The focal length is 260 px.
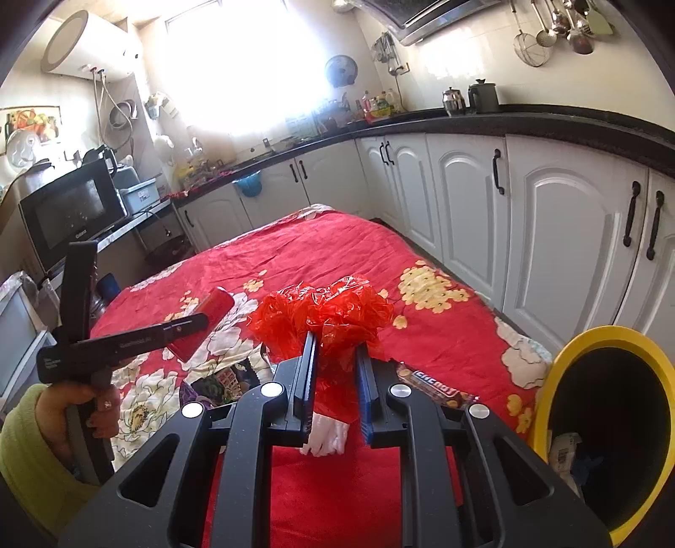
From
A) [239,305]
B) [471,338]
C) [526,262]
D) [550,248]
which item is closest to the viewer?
[471,338]

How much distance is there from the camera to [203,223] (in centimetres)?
154.1

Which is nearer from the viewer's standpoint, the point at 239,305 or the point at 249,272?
the point at 239,305

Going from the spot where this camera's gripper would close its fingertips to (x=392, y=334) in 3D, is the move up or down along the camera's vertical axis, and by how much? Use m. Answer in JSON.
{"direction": "down", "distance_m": 0.024}

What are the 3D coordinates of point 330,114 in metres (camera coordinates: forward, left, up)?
(1.829, 0.043, 1.328)

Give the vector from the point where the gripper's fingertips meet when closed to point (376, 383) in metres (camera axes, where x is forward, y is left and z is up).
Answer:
(-0.047, -0.013, 0.000)

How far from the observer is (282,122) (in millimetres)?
1826

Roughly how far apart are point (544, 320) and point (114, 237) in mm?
1541

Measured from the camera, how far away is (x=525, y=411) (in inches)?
5.79

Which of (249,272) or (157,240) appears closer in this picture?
(249,272)

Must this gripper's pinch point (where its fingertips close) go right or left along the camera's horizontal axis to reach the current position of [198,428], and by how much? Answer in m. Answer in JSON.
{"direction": "left", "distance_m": 0.038}

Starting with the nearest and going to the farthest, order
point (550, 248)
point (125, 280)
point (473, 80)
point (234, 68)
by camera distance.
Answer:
point (550, 248) → point (473, 80) → point (125, 280) → point (234, 68)

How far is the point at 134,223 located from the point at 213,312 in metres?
1.105

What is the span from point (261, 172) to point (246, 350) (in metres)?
1.454

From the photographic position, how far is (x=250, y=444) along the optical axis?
5.1cm

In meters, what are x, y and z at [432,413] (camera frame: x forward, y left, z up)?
(0.064, -0.028, -0.040)

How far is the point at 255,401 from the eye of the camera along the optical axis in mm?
68

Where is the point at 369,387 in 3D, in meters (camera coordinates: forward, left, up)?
(0.079, -0.011, -0.036)

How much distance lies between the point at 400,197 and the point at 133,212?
142.9cm

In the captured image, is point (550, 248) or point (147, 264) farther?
point (147, 264)

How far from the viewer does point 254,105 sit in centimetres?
171.3

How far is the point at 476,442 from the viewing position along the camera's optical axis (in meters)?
0.051

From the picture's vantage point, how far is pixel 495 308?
80.3 cm

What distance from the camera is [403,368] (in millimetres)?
201

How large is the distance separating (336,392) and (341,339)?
0.030m

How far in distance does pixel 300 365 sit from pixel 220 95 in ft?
7.676

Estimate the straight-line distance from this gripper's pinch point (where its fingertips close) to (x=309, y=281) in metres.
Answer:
0.259
